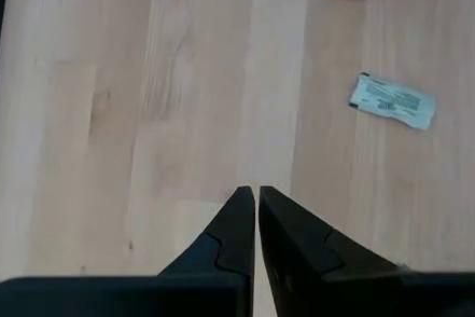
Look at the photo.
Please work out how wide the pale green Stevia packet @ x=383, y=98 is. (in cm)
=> Maybe 3 cm.
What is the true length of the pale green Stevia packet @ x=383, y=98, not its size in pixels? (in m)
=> Estimated 0.06 m.
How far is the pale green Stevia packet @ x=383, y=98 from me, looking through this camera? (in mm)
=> 273 mm, roughly.
